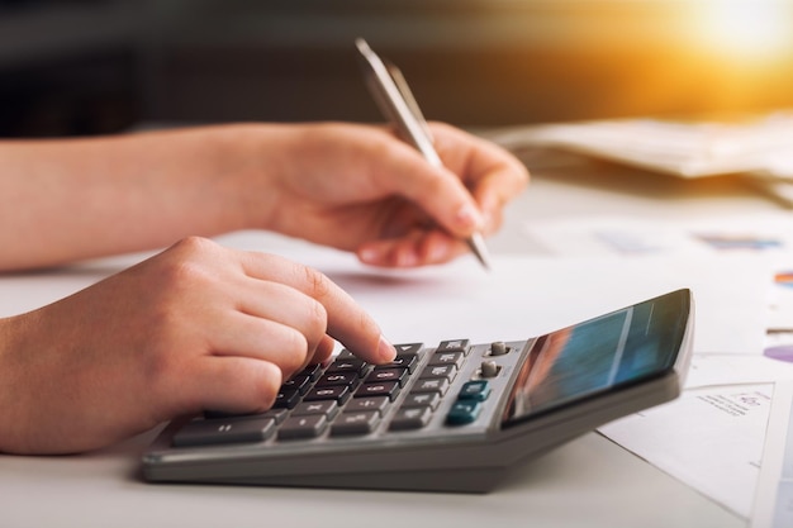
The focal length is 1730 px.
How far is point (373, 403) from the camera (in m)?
0.567
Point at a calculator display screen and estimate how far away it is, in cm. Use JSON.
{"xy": [599, 356], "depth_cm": 57.4}
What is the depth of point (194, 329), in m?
0.568
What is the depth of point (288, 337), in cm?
58.1
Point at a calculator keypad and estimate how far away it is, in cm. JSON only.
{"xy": [360, 398], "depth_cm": 57.4}
